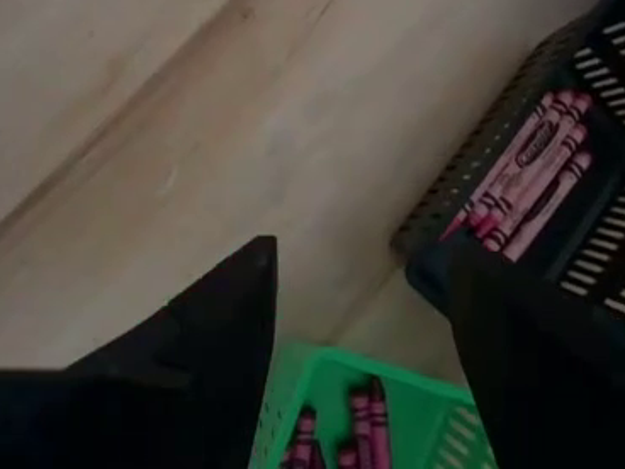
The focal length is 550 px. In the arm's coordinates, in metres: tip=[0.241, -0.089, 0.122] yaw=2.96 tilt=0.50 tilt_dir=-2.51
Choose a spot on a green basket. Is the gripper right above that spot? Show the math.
Green basket: at (437, 429)
Where the gripper would land: (230, 217)
Error right in the picture ≈ 0.097 m
Error up in the picture ≈ -0.104 m
Picture right, in the arm's axes = (cos(yaw), sin(yaw)) = (cos(2.96), sin(2.96)) = (-0.984, 0.181)
Picture up, in the arm's axes = (-sin(yaw), cos(yaw)) = (-0.181, -0.984)
Move = error right × picture right + error up × picture up = 0.097 × (-0.984, 0.181) + (-0.104) × (-0.181, -0.984) = (-0.077, 0.120) m
Goal = tip + move = (0.241, -0.089) + (-0.077, 0.120) = (0.164, 0.031) m
Length of the move = √((-0.077)² + 0.120²) = 0.143 m
Lined up (within 0.02 m)? 0.143 ≥ 0.02, so no
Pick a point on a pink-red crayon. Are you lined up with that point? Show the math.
Pink-red crayon: at (576, 169)
Where the gripper would land: (230, 217)
Error right in the picture ≈ 0.170 m
Error up in the picture ≈ 0.019 m
Picture right, in the arm's axes = (cos(yaw), sin(yaw)) = (cos(2.96), sin(2.96)) = (-0.984, 0.181)
Picture up, in the arm's axes = (-sin(yaw), cos(yaw)) = (-0.181, -0.984)
Move = error right × picture right + error up × picture up = 0.170 × (-0.984, 0.181) + 0.019 × (-0.181, -0.984) = (-0.171, 0.012) m
Goal = tip + move = (0.241, -0.089) + (-0.171, 0.012) = (0.070, -0.077) m
Length of the move = √((-0.171)² + 0.012²) = 0.171 m
Lined up (within 0.02 m)? 0.171 ≥ 0.02, so no
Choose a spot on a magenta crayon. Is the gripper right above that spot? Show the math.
Magenta crayon: at (535, 143)
Where the gripper would land: (230, 217)
Error right in the picture ≈ 0.146 m
Error up in the picture ≈ 0.032 m
Picture right, in the arm's axes = (cos(yaw), sin(yaw)) = (cos(2.96), sin(2.96)) = (-0.984, 0.181)
Picture up, in the arm's axes = (-sin(yaw), cos(yaw)) = (-0.181, -0.984)
Move = error right × picture right + error up × picture up = 0.146 × (-0.984, 0.181) + 0.032 × (-0.181, -0.984) = (-0.149, -0.005) m
Goal = tip + move = (0.241, -0.089) + (-0.149, -0.005) = (0.092, -0.094) m
Length of the move = √((-0.149)² + (-0.005)²) = 0.149 m
Lined up (within 0.02 m)? 0.149 ≥ 0.02, so no
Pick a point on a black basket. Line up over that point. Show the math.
Black basket: at (619, 247)
Where the gripper would land: (230, 217)
Error right in the picture ≈ 0.183 m
Error up in the picture ≈ -0.018 m
Picture right, in the arm's axes = (cos(yaw), sin(yaw)) = (cos(2.96), sin(2.96)) = (-0.984, 0.181)
Picture up, in the arm's axes = (-sin(yaw), cos(yaw)) = (-0.181, -0.984)
Move = error right × picture right + error up × picture up = 0.183 × (-0.984, 0.181) + (-0.018) × (-0.181, -0.984) = (-0.177, 0.051) m
Goal = tip + move = (0.241, -0.089) + (-0.177, 0.051) = (0.064, -0.038) m
Length of the move = √((-0.177)² + 0.051²) = 0.184 m
Already lined up (within 0.02 m)? 0.184 ≥ 0.02, so no
